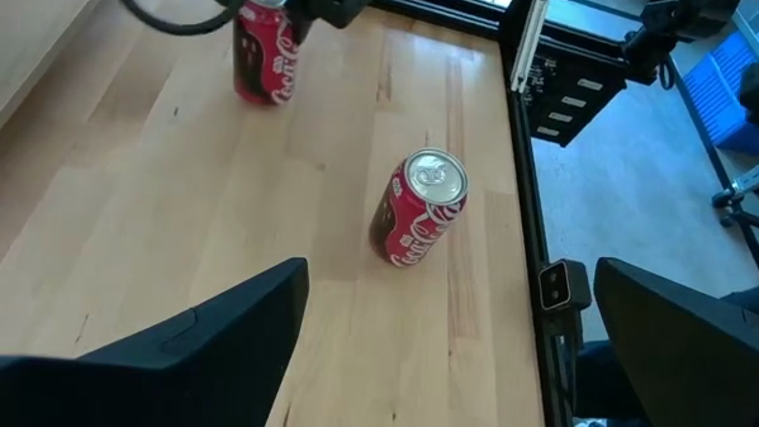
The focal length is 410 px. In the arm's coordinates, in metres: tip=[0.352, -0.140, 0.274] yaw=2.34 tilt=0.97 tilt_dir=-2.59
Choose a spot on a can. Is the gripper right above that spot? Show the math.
Can: at (423, 199)
Where the gripper would land: (318, 409)
Offset right in the image ≈ 0.049 m
Offset up in the image ≈ 0.135 m
Image right, in the arm's axes = (cos(yaw), sin(yaw)) = (cos(2.34), sin(2.34)) = (-0.696, 0.718)
Image up, in the arm's axes = (-sin(yaw), cos(yaw)) = (-0.718, -0.696)
Move = offset right × image right + offset up × image up = 0.049 × (-0.696, 0.718) + 0.135 × (-0.718, -0.696) = (-0.131, -0.059) m
Target = tip + move = (0.352, -0.140) + (-0.131, -0.059) = (0.221, -0.199) m
Length of the move = √((-0.131)² + (-0.059)²) = 0.144 m
Lined up (within 0.02 m)? 0.144 ≥ 0.02, so no
